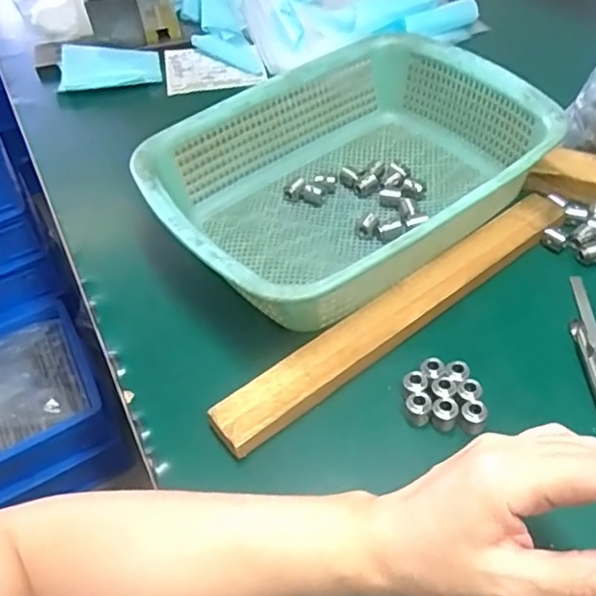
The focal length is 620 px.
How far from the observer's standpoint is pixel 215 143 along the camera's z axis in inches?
20.55

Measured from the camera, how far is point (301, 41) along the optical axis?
2.368ft

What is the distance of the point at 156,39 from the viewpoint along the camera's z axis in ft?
2.46

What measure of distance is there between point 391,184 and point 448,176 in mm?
56

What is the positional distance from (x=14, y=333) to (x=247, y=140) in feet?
2.77

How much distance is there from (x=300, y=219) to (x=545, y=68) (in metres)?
0.83

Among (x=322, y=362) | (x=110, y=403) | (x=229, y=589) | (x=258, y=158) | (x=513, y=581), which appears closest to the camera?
(x=513, y=581)

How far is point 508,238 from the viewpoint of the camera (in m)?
0.47

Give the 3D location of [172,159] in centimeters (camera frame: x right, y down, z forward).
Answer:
(-9.8, -10.9, 49.9)

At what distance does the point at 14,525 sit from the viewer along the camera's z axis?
32.9 centimetres

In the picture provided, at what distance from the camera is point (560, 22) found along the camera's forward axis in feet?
3.47

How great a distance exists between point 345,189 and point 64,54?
391 millimetres

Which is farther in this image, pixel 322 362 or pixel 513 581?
pixel 322 362

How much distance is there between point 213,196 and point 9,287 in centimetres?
80.9

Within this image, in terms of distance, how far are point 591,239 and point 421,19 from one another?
1.251 ft

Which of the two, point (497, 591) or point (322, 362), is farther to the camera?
point (322, 362)

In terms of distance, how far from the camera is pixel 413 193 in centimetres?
52.6

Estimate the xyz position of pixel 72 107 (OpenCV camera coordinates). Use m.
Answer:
(-0.244, -0.208, 0.699)

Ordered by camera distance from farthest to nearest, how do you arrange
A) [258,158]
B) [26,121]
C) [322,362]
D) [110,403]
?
[110,403]
[26,121]
[258,158]
[322,362]

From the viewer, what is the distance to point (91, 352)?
3.773 feet

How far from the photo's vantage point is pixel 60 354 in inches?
46.34

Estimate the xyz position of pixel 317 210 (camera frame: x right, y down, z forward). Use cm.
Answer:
(1.7, -7.6, 53.3)

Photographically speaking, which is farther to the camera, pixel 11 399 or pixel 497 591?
pixel 11 399
